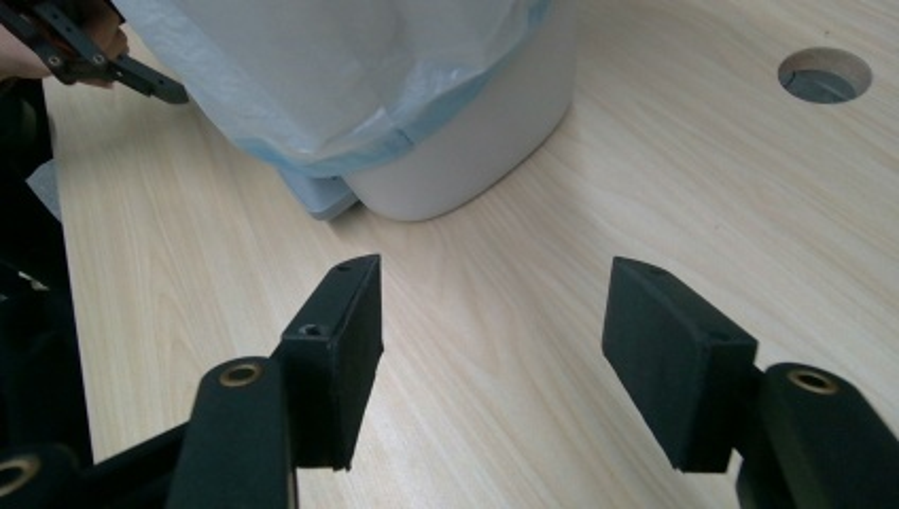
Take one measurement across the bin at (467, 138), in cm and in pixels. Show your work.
Actual size ≈ 15.5 cm
Edges: (378, 212), (573, 55)
Size in pixels = sqrt((573 - 378)^2 + (212 - 55)^2) = 250 px
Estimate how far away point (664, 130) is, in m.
0.298
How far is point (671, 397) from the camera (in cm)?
7.7
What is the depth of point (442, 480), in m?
0.233
